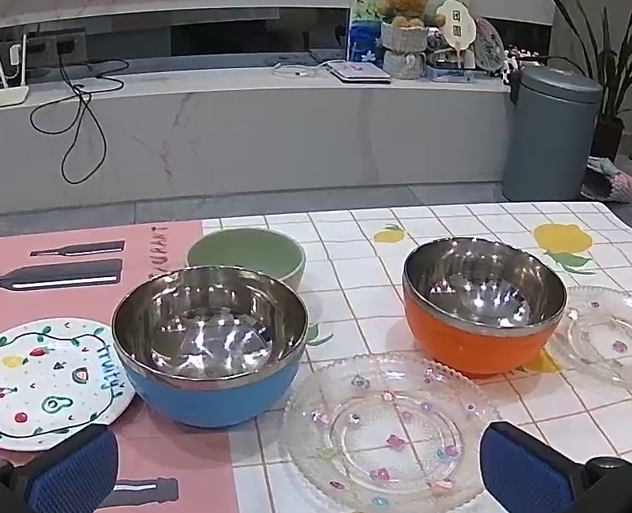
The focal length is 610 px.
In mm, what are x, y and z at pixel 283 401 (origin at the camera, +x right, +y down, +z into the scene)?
(-22, 100, 410)

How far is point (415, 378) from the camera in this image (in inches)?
17.11

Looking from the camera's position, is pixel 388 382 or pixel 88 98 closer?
pixel 388 382

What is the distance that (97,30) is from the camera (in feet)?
5.194

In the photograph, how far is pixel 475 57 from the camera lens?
175.9 centimetres

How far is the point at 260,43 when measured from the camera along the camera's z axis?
173.2 cm

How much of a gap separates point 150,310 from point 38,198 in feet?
4.254

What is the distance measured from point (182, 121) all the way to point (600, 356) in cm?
127.8

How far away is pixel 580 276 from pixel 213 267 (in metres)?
0.377

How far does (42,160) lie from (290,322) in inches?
51.65

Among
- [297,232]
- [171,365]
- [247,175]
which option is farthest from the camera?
[247,175]

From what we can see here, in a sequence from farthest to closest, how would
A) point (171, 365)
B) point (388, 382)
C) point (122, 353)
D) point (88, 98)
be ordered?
point (88, 98)
point (388, 382)
point (171, 365)
point (122, 353)

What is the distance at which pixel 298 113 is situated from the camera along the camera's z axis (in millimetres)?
1579

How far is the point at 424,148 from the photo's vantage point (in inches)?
67.18

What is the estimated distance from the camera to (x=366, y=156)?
1678 millimetres

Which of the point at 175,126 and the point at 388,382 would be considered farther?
the point at 175,126

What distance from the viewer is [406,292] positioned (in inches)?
16.61

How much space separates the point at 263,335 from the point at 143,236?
0.255m

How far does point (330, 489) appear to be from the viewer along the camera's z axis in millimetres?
345

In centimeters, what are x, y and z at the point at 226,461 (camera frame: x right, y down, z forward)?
(-5.6, 12.8, 36.1)

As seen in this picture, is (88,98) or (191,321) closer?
(191,321)

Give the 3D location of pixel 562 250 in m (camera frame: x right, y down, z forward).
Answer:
(0.269, -0.008, 0.622)

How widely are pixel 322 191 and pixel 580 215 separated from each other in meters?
1.035
